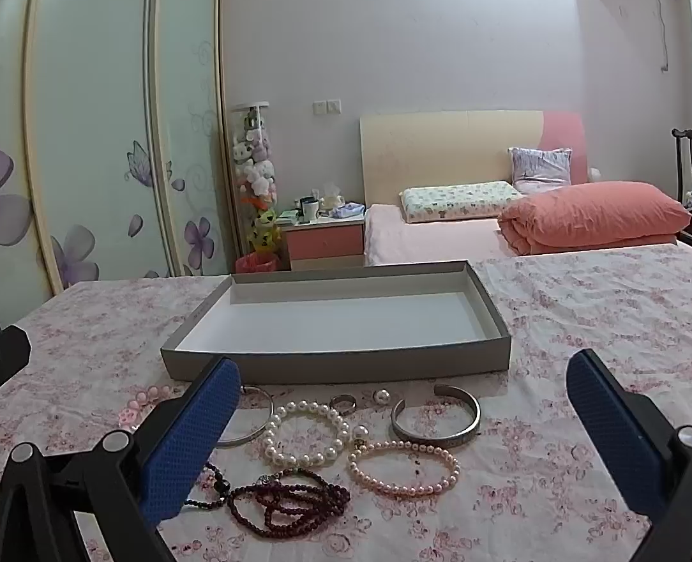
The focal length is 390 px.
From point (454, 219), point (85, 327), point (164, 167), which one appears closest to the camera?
point (85, 327)

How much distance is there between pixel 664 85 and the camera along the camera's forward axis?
6.475 feet

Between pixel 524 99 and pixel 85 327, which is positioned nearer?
pixel 85 327

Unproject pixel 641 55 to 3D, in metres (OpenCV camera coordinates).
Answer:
(2.125, -1.632, 1.925)

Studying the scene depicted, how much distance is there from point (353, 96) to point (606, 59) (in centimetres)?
182.6

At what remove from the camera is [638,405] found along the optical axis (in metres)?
0.067

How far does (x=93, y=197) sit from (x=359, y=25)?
1854 mm

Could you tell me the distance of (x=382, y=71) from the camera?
218.1cm

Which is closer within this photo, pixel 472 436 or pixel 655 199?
pixel 472 436

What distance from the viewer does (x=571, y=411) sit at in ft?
0.838

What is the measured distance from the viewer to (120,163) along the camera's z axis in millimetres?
1343

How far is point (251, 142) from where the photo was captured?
218.5 centimetres

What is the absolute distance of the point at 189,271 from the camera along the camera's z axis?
1900 mm

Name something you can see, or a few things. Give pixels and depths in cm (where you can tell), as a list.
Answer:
- pink pearl bracelet (405, 467)
- white pearl bracelet (306, 435)
- silver cuff (437, 419): 28.3 cm
- grey shallow tray (341, 366): 33.2 cm
- dark red bead strand (293, 508)
- table (661, 371): 26.2 cm

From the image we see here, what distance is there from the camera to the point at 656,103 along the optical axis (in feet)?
6.675

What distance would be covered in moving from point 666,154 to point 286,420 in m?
3.261

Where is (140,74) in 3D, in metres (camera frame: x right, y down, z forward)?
(-0.952, -0.869, 1.404)

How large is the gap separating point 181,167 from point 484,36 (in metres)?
1.980
